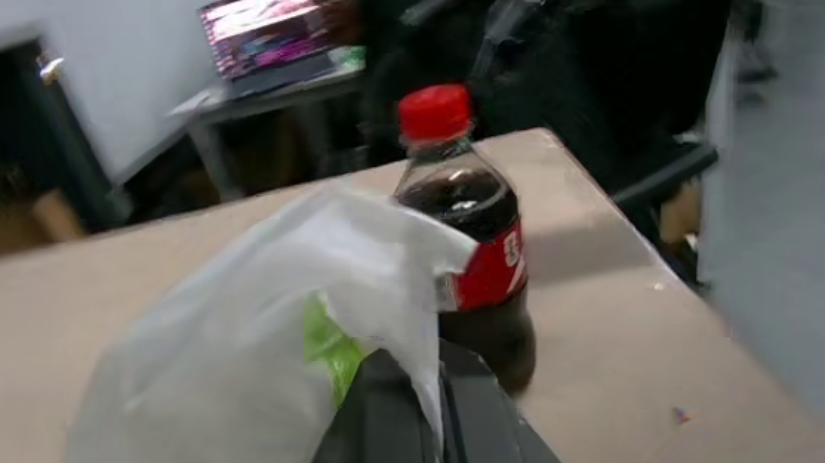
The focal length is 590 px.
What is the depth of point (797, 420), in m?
0.246
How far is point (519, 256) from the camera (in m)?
0.282
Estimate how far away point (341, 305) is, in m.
0.084
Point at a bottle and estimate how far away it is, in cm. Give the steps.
Pixel: (451, 184)
Edges: (420, 90), (520, 391)
Size in the image = √((520 − 420)² + (391 − 90)²) = 317 px
Actual size ≈ 15.6 cm
Depth = focal length × actual size ÷ size in the image = 590 × 15.6 ÷ 317 = 29.0 cm
